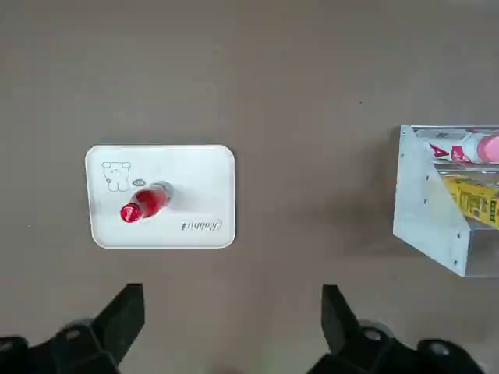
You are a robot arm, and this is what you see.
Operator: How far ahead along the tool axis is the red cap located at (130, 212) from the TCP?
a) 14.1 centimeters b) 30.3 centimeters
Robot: b)
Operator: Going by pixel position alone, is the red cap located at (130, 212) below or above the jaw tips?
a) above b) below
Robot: a)
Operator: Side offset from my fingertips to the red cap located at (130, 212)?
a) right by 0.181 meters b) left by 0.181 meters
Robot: b)
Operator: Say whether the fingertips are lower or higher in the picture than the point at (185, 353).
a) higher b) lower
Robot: a)
